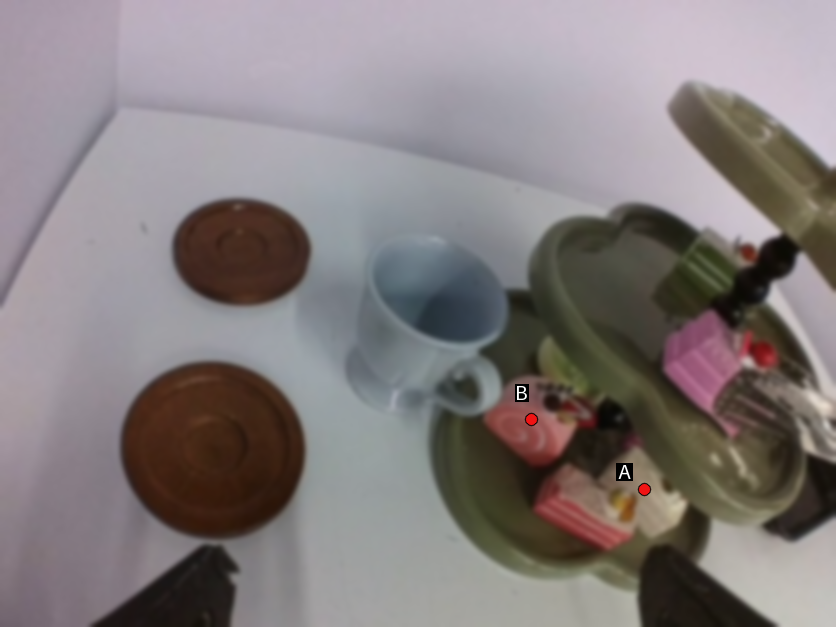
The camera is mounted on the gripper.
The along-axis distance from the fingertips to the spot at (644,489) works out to 0.171 meters.
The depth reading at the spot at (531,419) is 0.308 meters.
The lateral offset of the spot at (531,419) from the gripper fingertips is 0.060 meters to the right.
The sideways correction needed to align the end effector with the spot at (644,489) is 0.147 meters to the right.
